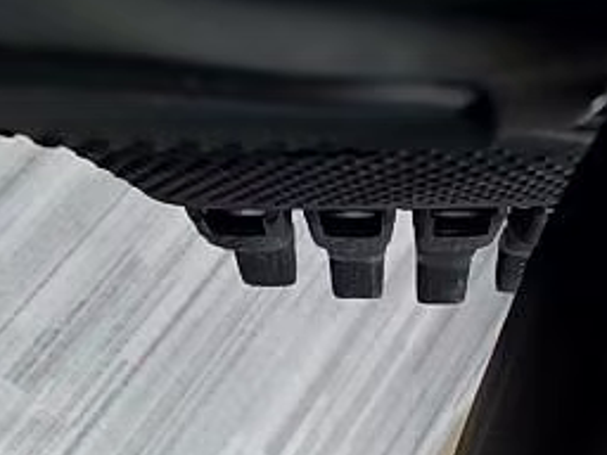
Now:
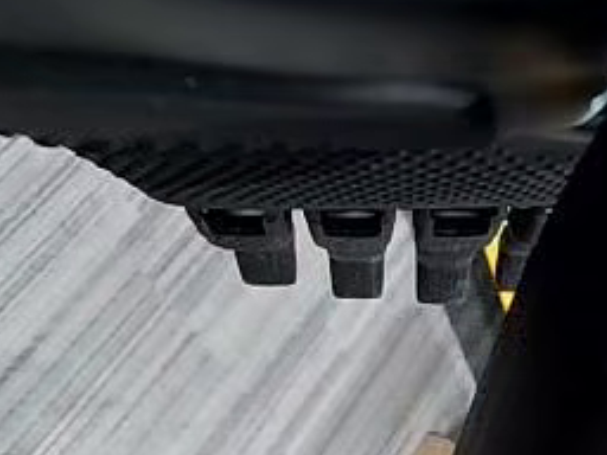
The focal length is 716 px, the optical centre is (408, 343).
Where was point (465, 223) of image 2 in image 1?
on the gripper
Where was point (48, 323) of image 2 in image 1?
hidden
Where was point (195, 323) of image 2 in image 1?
hidden
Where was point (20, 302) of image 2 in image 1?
hidden
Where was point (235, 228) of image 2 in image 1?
on the gripper
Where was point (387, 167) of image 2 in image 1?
on the gripper
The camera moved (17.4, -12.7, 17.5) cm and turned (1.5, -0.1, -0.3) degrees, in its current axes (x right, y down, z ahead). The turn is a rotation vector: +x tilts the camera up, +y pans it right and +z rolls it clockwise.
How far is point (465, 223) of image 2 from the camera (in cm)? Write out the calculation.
Match in image 1: it moves with the camera, so can't triangulate
Estimated depth: about 12.4 cm
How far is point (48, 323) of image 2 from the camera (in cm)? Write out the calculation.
Match in image 1: hidden, so can't triangulate
Estimated depth: about 70.1 cm
